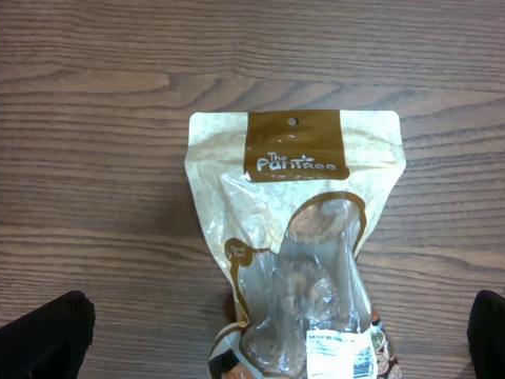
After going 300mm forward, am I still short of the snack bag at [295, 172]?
nope
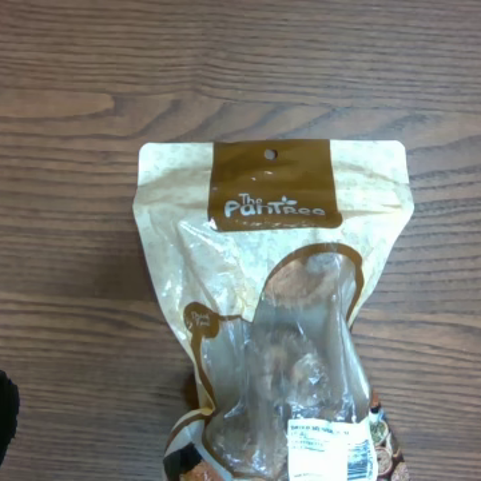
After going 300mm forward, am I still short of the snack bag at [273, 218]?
nope
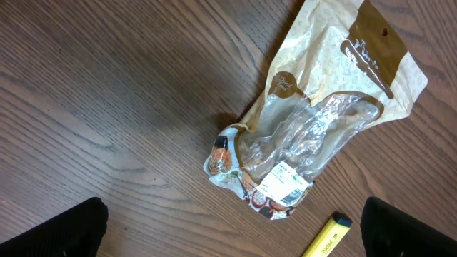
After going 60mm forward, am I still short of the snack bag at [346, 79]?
yep
